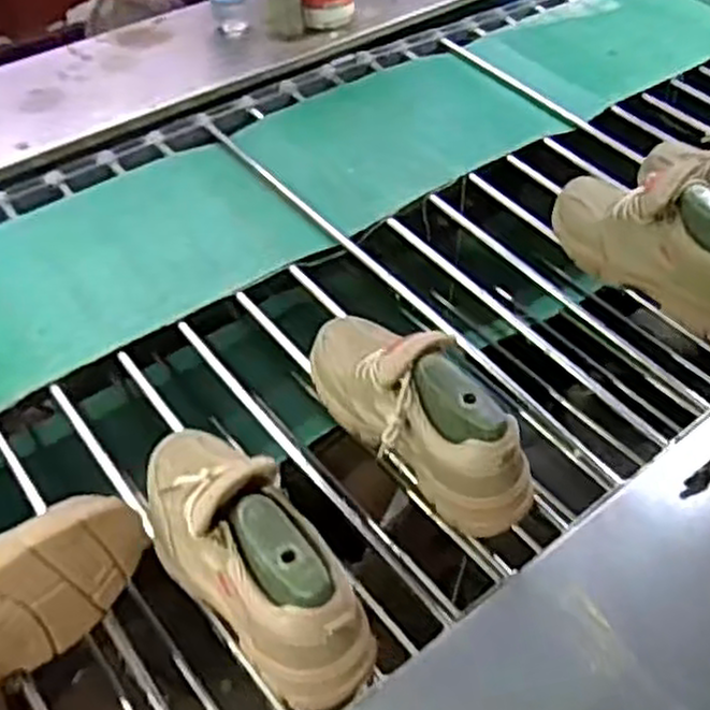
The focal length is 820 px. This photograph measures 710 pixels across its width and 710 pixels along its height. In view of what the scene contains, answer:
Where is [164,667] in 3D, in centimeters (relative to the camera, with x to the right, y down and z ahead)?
(-23.7, 39.9, 107.6)

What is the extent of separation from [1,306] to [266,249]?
1.000 feet

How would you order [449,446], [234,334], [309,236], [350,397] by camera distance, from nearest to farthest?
[449,446]
[350,397]
[309,236]
[234,334]

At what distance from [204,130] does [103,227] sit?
0.23 meters

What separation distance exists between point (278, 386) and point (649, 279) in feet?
2.19

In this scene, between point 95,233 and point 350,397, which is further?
point 95,233

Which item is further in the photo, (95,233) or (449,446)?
(95,233)

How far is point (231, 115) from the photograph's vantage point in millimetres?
1285

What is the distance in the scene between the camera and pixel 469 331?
1392mm

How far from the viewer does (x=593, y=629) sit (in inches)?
24.20

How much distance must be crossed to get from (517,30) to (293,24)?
1.360ft

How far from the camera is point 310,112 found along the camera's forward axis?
1298mm

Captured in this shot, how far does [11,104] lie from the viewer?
1.27 meters

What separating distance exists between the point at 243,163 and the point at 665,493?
768mm

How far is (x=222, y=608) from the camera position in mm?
661

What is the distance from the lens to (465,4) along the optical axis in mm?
1510

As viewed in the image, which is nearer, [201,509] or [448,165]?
[201,509]

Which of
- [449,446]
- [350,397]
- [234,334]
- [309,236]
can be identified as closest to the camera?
[449,446]

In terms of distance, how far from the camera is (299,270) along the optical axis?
102.3cm

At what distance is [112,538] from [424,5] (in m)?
1.17

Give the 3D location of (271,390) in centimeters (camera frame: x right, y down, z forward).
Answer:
(-12.9, 5.9, 136.0)

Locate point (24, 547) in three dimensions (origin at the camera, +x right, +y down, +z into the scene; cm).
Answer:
(-23.9, 14.3, 64.3)

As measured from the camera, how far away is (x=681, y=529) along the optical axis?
671mm
